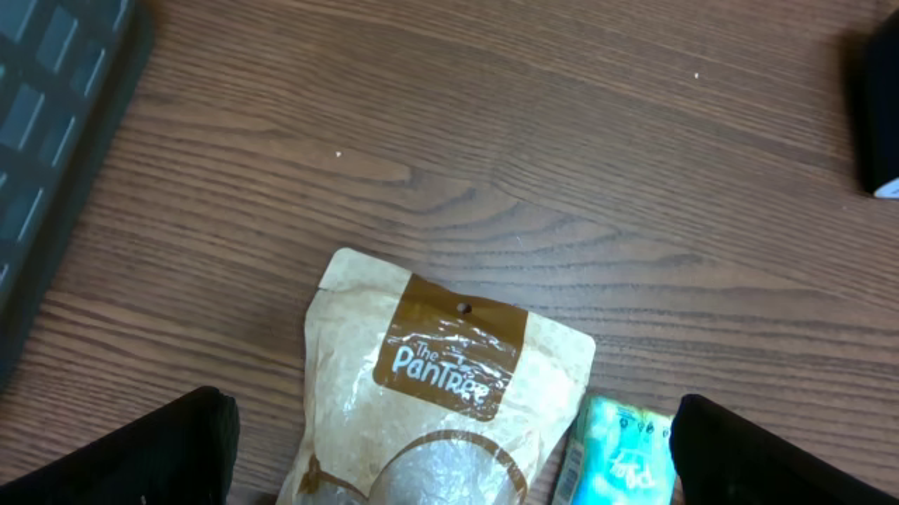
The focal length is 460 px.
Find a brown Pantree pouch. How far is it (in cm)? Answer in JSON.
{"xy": [447, 373], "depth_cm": 23.0}
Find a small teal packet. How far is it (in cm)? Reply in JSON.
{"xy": [620, 472], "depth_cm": 22.9}
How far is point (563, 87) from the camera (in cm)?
29.1
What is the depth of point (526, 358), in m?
0.240
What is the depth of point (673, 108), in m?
0.297
